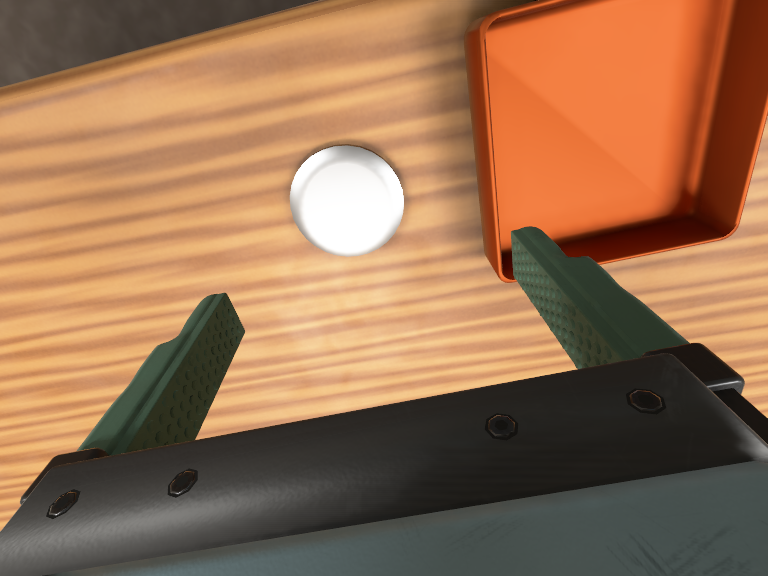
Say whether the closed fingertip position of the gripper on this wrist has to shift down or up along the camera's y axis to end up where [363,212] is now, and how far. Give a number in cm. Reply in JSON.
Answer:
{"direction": "up", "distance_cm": 4.2}

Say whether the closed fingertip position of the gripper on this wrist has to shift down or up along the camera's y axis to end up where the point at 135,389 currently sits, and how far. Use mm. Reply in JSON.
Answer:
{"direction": "down", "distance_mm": 30}

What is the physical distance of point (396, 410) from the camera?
6.4cm

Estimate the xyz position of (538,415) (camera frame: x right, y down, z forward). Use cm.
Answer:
(2.3, 1.9, 5.8)

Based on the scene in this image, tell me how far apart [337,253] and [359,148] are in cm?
6.4

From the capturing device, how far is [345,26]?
0.186 metres

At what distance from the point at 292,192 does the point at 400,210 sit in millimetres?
63

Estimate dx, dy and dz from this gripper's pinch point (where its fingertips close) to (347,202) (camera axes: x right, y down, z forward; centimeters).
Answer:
(-1.5, -4.7, 6.9)

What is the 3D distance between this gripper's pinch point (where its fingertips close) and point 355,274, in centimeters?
10.2

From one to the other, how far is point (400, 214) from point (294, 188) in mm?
62

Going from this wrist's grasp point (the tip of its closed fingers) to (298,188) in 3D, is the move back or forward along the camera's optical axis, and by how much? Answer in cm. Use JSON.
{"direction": "forward", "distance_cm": 6.5}

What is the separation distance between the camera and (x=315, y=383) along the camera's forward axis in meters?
0.300

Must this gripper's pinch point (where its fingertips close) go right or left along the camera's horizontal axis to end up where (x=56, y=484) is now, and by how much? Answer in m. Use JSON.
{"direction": "left", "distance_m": 0.051}

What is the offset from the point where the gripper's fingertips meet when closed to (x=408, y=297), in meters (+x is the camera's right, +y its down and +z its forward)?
(0.022, 0.008, 0.111)

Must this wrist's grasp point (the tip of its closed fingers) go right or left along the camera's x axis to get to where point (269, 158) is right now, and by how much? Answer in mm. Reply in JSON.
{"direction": "left", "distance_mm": 58}

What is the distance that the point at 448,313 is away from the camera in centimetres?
27.1

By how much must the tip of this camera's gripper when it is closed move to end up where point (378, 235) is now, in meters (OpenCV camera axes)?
(0.002, -0.030, 0.080)

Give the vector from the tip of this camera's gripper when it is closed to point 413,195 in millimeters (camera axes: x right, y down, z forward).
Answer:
(23, -53, 75)

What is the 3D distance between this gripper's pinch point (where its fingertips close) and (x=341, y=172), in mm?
89

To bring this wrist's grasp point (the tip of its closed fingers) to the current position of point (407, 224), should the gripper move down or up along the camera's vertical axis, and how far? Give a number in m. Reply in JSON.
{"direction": "up", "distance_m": 0.037}
